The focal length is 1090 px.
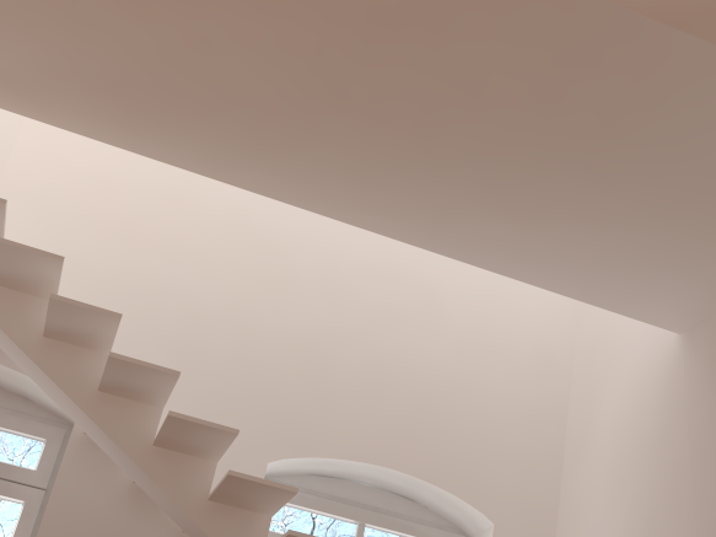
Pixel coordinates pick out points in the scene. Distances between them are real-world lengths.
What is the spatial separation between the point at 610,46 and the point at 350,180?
55.9 inches

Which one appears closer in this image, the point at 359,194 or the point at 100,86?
the point at 100,86

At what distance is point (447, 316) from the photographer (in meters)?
6.44

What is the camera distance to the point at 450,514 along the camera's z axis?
620 centimetres

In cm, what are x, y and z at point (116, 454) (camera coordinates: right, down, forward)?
(-108, 83, 496)

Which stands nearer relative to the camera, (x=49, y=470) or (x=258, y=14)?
(x=258, y=14)

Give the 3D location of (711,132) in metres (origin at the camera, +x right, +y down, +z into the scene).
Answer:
(1.32, -0.51, 3.98)

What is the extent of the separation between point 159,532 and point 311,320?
144cm

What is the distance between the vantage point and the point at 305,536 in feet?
14.7

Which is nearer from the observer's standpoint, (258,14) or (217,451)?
(258,14)

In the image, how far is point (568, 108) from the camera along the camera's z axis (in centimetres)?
403

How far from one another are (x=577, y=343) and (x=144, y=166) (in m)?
2.77

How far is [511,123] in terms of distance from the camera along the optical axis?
4.17m

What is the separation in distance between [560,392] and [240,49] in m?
3.27

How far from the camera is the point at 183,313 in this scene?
5942mm

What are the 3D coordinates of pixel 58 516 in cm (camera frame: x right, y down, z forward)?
(-143, 119, 532)

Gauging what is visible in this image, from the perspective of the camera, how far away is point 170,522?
17.9 ft

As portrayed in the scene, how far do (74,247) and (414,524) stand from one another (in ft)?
7.95

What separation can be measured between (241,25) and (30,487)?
9.46 feet

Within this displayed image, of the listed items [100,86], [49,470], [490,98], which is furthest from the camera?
[49,470]

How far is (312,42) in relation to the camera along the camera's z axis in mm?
3986

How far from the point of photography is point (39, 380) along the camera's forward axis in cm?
502

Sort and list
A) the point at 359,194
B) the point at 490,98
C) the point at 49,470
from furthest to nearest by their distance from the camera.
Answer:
the point at 49,470 → the point at 359,194 → the point at 490,98
